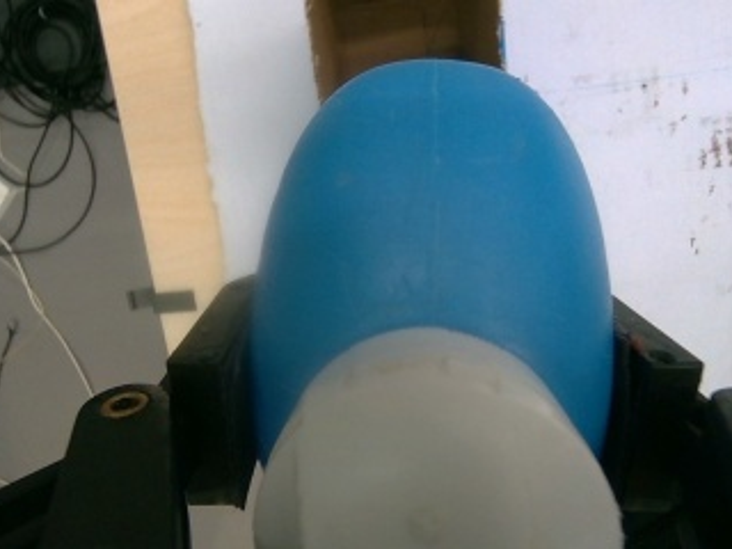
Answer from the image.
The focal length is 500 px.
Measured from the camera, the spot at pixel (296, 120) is 43.1 centimetres away.
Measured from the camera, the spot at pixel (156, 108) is 45.2 centimetres away.
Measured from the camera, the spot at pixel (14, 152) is 111.8 centimetres away.
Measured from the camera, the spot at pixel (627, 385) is 7.7 centimetres away.
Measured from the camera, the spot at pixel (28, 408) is 126.0 centimetres away.
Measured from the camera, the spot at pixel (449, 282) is 7.0 centimetres away.
